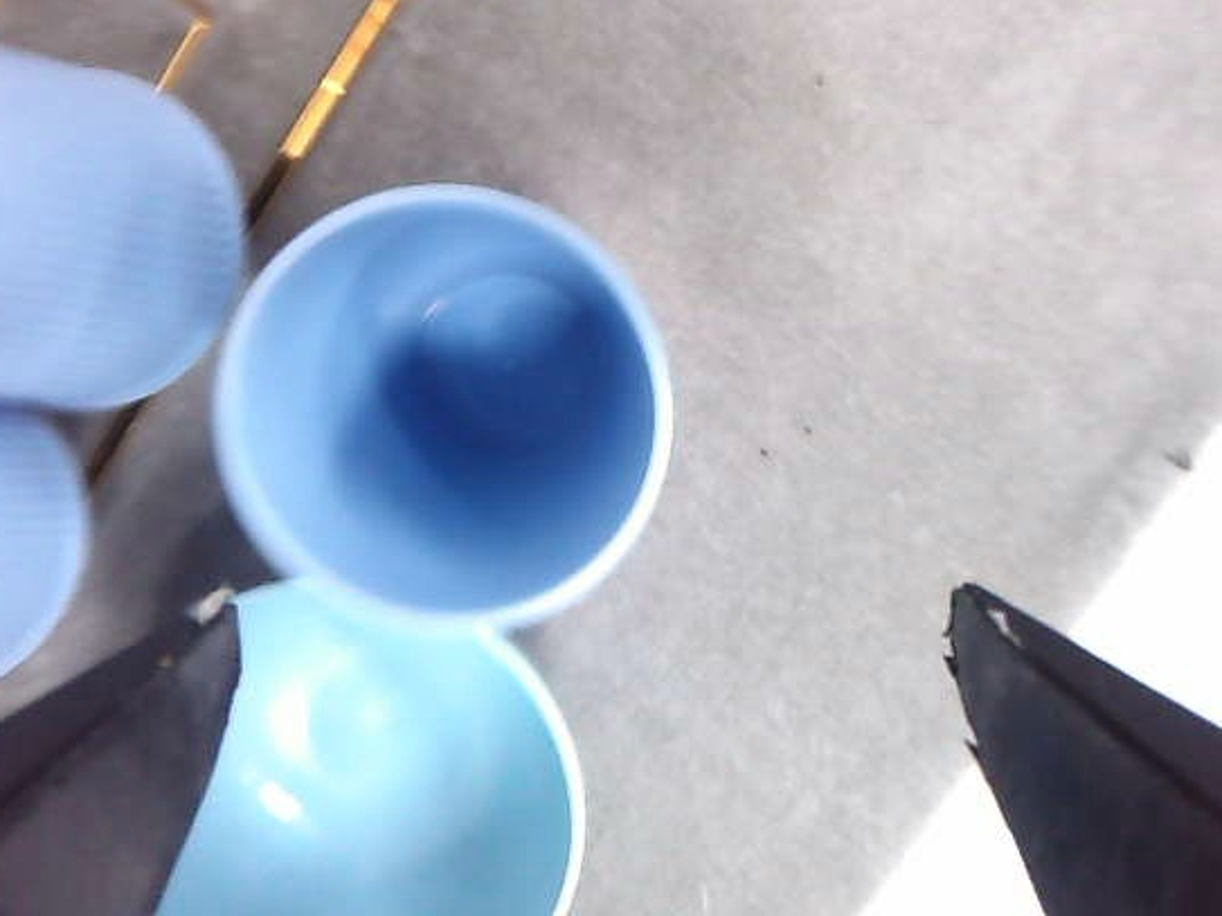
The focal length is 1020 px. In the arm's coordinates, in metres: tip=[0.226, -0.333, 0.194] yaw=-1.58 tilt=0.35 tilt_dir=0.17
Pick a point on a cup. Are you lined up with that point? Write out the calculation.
Cup: at (442, 385)
Going straight down, the gripper lands at: (643, 472)
Gap right in the image ≈ -0.057 m
Gap up in the image ≈ 0.026 m
Image right, in the arm's axes = (cos(yaw), sin(yaw)) = (cos(-1.58), sin(-1.58)) = (-0.009, -1.000)
Image up, in the arm's axes = (-sin(yaw), cos(yaw)) = (1.000, -0.009)
Move = gap right * image right + gap up * image up = -0.057 * (-0.009, -1.000) + 0.026 * (1.000, -0.009) = (0.027, 0.057) m
Target = tip + move = (0.226, -0.333) + (0.027, 0.057) = (0.253, -0.276) m
Distance to move = sqrt(0.027^2 + 0.057^2) = 0.063 m
Lined up (within 0.02 m)? 0.063 >= 0.02, so no
